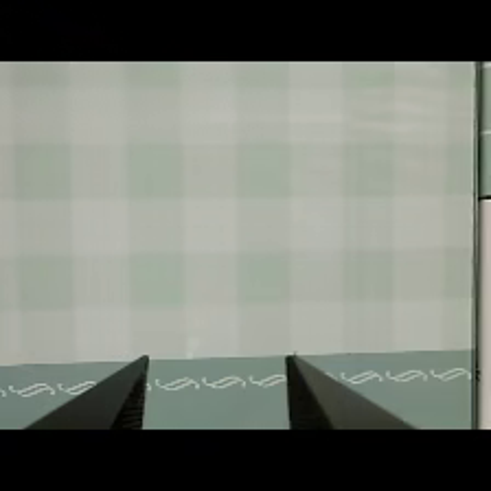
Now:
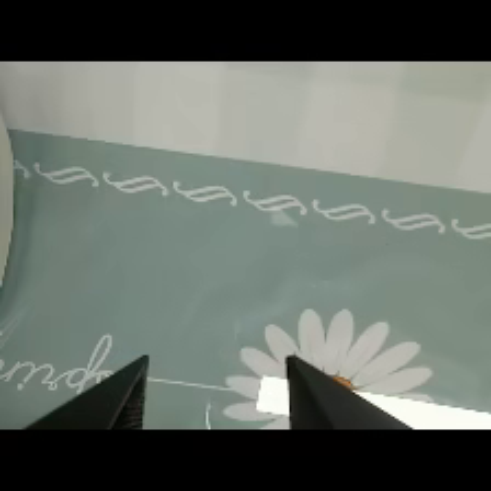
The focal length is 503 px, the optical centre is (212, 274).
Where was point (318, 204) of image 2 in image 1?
[207, 379]
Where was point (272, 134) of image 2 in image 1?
[168, 339]
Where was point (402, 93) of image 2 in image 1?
[242, 302]
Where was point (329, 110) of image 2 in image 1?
[200, 319]
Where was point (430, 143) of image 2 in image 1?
[267, 329]
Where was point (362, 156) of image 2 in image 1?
[228, 343]
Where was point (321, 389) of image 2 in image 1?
on the gripper
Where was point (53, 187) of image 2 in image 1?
[21, 399]
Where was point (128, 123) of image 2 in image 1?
[71, 347]
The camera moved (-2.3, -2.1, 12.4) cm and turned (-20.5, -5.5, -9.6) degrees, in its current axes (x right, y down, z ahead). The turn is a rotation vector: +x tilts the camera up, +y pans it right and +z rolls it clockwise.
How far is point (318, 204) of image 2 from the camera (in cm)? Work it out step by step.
In image 1: (207, 379)
Lens distortion: small
Without the rotation = (207, 379) rotated by (20.5, 5.5, 9.6) degrees = (253, 199)
Shift in x = 253 − 318 = -65 px
Pixels from centre = 253 − 212 = 41 px
Depth = (focal length × move right − pixels from centre × move ahead) ÷ shift = (503 × (-2.3) − 41 × 12.4) ÷ (-65) = (-1156.9 − 508.4) ÷ (-65) = -1665.3 ÷ (-65) = 25.6 cm
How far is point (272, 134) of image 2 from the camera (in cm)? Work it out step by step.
In image 1: (168, 339)
Lens distortion: small
Without the rotation = (168, 339) rotated by (20.5, 5.5, 9.6) degrees = (221, 153)
Shift in x = 221 − 272 = -51 px
Pixels from centre = 221 − 212 = 9 px
Depth = (focal length × move right − pixels from centre × move ahead) ÷ shift = (503 × (-2.3) − 9 × 12.4) ÷ (-51) = (-1156.9 − 111.6) ÷ (-51) = -1268.5 ÷ (-51) = 24.9 cm
